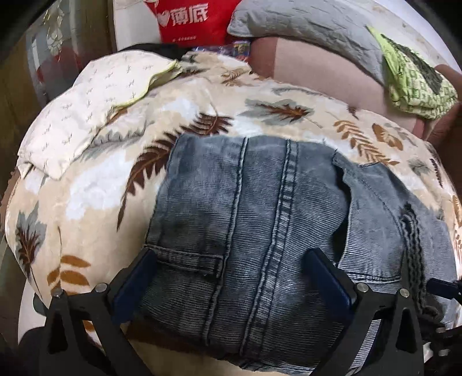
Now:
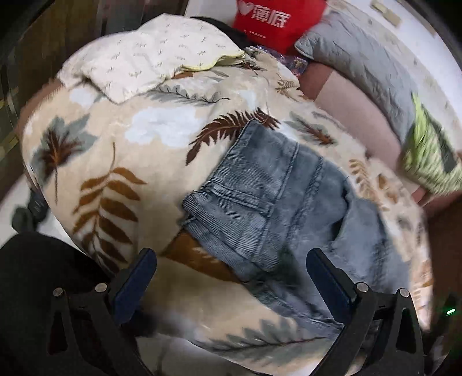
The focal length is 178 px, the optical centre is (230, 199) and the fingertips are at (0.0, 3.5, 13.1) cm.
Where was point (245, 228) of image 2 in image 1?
[183, 307]
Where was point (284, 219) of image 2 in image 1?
[245, 271]
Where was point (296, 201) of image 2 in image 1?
[261, 232]
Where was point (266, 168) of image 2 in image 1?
[204, 199]
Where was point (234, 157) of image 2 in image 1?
[164, 199]
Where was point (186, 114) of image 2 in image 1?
[116, 162]
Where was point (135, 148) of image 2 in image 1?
[74, 226]
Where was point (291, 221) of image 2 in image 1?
[259, 267]
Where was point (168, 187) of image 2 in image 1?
[108, 263]
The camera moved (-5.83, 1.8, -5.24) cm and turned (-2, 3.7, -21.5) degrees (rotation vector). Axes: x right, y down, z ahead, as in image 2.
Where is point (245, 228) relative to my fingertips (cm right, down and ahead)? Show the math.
Match in image 1: (183, 307)
Lens distortion: too large to triangulate
Depth ~ 12.9 cm
Right of the camera = (x - centre x) * depth / focal length = (245 - 230) * 12.9 / 178 = 1.1 cm
Down from the camera = (y - centre y) * depth / focal length = (228 - 199) * 12.9 / 178 = 2.1 cm
From the fingertips = (right, down, depth) - fingertips = (1.1, 2.1, 12.9) - (0.0, 3.5, 13.1) = (1.1, -1.4, -0.2) cm
Would closing now pinch that exact spot? maybe
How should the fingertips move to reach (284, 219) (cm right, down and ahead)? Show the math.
Match in image 1: (245, 271)
Lens distortion: small
Without the rotation = (245, 271) rotated by (2, -3.7, 21.5) degrees = (208, 262)
Disparity in x = 208 - 284 = -76 px
Pixels from centre = 208 - 230 = -22 px
Depth = (focal length * move right - pixels from centre * move ahead) / disparity = (178 * (-5.83) - (-22) * (-5.24)) / (-76) = (-1037.74 - 115.28) / (-76) = -1153.02 / (-76) = 15.2 cm
Right of the camera ~ 4.8 cm
Down from the camera ~ 1.9 cm
From the fingertips = (right, down, depth) - fingertips = (4.8, 1.9, 15.2) - (0.0, 3.5, 13.1) = (4.8, -1.6, 2.1) cm
Would closing now pinch that exact spot? no
